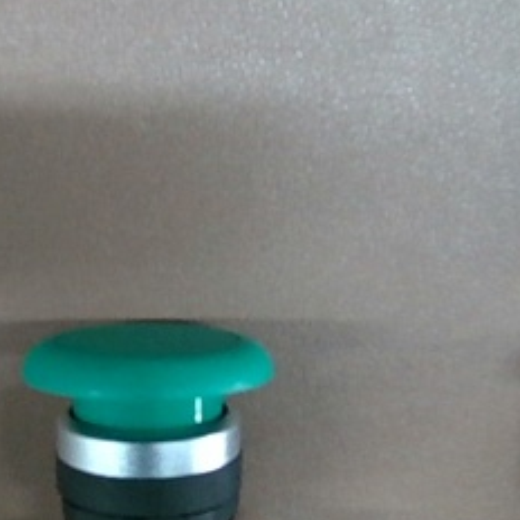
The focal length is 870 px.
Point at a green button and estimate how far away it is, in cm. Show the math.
Pixel: (151, 379)
Edge pixels: (25, 378), (270, 378)
Size in the image = 270 - 25 = 245 px
Actual size ≈ 3.7 cm
Depth = focal length × actual size / size in the image = 870 × 3.7 / 245 = 13.1 cm
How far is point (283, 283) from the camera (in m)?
0.15
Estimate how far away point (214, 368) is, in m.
0.13
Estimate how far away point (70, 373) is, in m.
0.13
